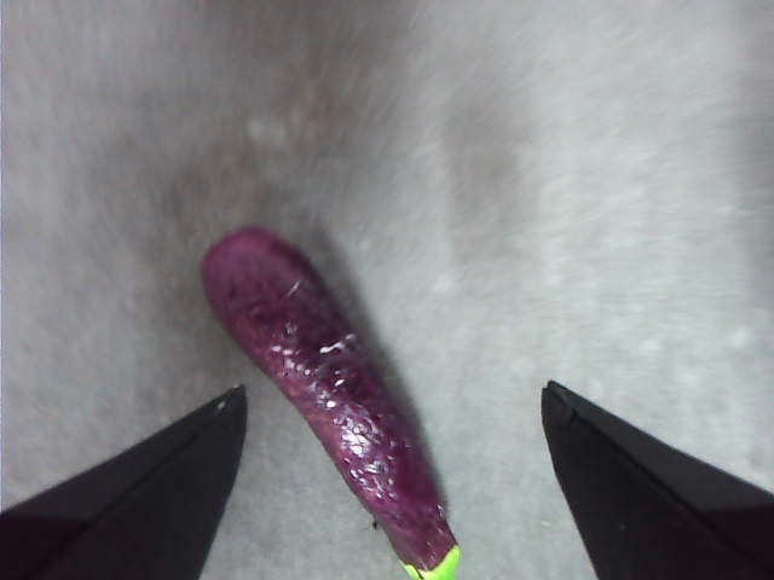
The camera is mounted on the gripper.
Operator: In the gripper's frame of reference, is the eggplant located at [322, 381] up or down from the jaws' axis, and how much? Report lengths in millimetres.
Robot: down: 23 millimetres
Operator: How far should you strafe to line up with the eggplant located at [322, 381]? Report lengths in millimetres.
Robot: left: 25 millimetres
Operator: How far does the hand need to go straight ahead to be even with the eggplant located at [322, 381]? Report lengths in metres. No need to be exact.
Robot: 0.05 metres
